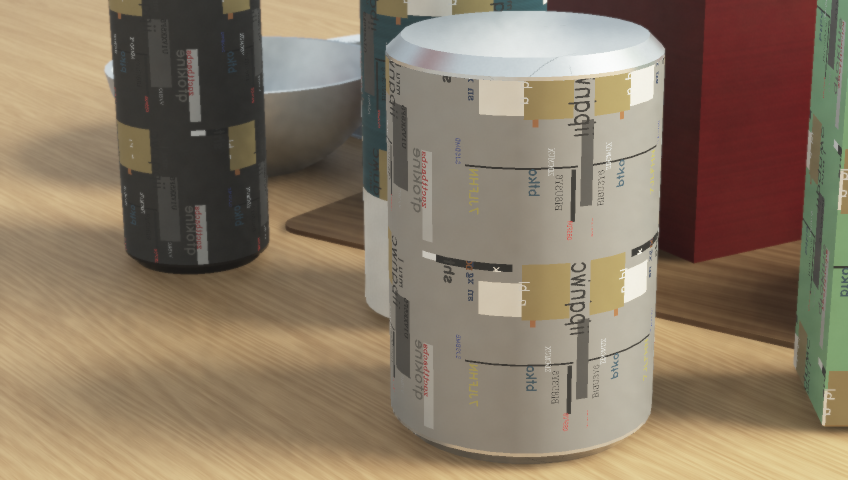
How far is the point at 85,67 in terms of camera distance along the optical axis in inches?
36.61

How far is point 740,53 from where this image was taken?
572 millimetres

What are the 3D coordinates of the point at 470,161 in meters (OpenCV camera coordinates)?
(0.012, -0.020, 0.410)

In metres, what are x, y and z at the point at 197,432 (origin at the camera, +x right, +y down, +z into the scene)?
(-0.063, 0.054, 0.458)

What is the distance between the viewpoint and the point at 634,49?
415mm

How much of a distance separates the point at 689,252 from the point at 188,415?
0.679 feet

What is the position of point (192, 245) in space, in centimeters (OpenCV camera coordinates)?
(-8.2, 0.2, 57.9)

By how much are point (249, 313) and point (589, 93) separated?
185 mm

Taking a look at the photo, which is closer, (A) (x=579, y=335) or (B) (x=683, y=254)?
(A) (x=579, y=335)

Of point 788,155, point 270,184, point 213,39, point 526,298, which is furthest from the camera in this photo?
point 270,184

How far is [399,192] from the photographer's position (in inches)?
16.99

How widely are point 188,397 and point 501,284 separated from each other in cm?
11.5

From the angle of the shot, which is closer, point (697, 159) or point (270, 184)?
point (697, 159)

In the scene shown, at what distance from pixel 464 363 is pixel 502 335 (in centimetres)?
1.4

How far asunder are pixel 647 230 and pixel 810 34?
0.189 metres

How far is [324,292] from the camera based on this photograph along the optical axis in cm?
56.7

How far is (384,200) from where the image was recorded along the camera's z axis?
0.526m

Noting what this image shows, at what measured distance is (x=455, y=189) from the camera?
1.361 feet

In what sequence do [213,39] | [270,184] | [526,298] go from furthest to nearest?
[270,184] > [213,39] > [526,298]

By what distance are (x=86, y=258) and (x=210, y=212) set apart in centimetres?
5.9

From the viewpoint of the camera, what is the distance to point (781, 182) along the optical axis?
59.9 centimetres

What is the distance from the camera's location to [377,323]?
0.538 metres
